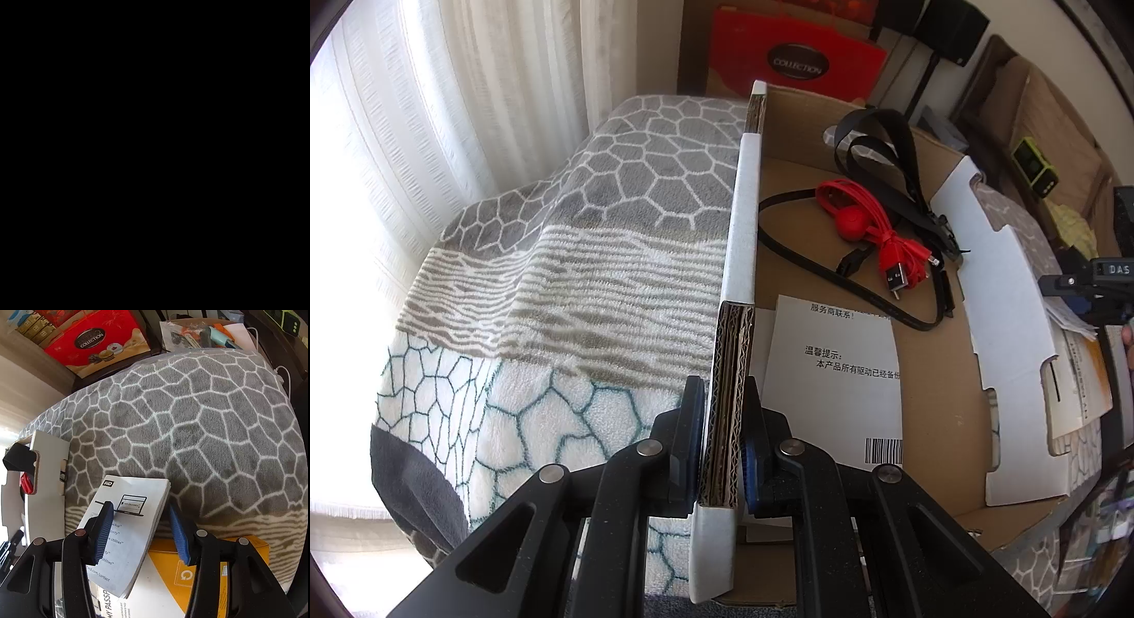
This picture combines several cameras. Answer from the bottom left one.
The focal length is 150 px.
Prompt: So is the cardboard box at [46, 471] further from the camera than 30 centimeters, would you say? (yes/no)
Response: no

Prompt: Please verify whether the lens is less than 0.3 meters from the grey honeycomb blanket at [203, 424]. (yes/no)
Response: yes

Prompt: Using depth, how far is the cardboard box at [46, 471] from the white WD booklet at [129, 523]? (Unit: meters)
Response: 0.129 meters

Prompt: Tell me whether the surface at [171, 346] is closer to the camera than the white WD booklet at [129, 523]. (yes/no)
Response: no

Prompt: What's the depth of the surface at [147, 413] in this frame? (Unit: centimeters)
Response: 15.9 centimeters

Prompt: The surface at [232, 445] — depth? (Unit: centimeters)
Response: 12.6 centimeters

